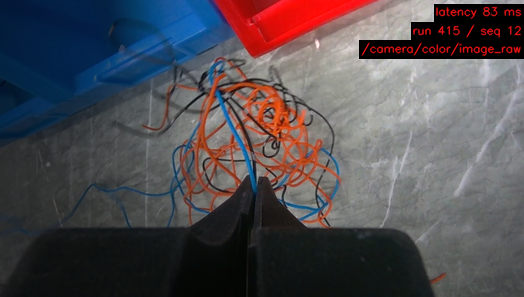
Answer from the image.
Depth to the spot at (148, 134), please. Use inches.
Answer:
10.5 inches
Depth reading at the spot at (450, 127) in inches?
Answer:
7.6 inches
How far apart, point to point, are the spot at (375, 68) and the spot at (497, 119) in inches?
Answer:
3.6 inches
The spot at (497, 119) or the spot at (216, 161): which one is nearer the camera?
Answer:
The spot at (497, 119)
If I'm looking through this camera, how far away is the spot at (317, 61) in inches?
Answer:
8.5 inches
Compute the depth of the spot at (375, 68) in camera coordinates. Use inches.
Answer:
8.0 inches
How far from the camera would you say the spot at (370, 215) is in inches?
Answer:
8.5 inches
